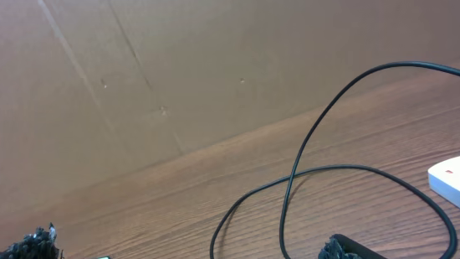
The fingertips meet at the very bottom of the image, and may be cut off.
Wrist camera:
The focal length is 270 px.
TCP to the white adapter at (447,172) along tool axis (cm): 17.1
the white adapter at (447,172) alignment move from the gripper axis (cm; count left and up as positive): (-25.8, -6.7)
